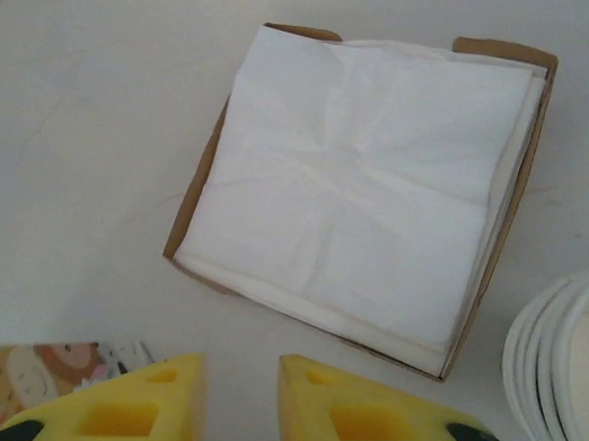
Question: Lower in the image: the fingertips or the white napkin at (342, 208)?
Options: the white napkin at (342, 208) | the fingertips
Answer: the fingertips

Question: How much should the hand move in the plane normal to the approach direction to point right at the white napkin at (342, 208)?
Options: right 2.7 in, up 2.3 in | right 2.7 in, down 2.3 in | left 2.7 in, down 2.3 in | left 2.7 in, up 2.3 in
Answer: right 2.7 in, down 2.3 in

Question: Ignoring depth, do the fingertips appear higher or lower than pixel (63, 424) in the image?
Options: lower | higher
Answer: higher

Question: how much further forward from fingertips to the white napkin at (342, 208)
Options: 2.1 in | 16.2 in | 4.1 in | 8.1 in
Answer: 8.1 in

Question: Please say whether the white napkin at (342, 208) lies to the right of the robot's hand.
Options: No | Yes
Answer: Yes

